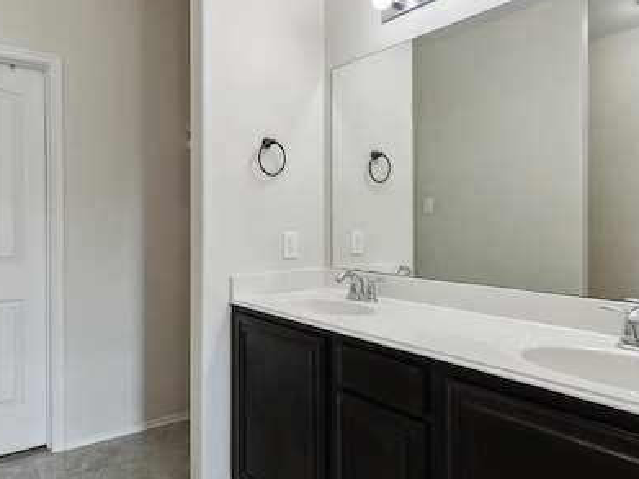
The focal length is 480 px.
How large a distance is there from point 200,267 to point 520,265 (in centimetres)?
118

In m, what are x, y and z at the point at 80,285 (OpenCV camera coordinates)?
(-1.29, 0.25, 2.45)

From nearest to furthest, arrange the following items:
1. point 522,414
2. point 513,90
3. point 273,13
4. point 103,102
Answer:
point 522,414
point 513,90
point 273,13
point 103,102

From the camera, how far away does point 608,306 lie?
1444 millimetres

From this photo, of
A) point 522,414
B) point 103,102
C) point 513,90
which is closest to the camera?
point 522,414

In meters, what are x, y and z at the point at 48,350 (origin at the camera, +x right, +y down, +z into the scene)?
(-1.42, 0.58, 2.37)

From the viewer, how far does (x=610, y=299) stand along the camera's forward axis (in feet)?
4.85

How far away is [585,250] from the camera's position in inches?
60.7

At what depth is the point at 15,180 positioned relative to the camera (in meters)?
2.27

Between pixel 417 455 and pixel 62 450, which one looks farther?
pixel 62 450

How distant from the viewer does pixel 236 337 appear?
6.51 feet

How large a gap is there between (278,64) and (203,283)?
1037 mm

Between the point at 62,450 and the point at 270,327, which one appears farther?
the point at 62,450

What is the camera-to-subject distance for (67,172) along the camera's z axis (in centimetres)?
238

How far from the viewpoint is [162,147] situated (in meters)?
2.75

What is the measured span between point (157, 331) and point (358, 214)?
143 centimetres

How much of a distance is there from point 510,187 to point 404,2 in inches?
34.2

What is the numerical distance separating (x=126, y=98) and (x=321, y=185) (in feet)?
4.10

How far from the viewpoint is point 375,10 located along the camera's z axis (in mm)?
2103

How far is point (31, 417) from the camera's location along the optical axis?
237 cm

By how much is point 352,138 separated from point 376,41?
1.39 ft

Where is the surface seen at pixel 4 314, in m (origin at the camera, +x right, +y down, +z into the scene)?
(-1.60, 0.38, 2.27)

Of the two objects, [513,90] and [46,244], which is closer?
[513,90]
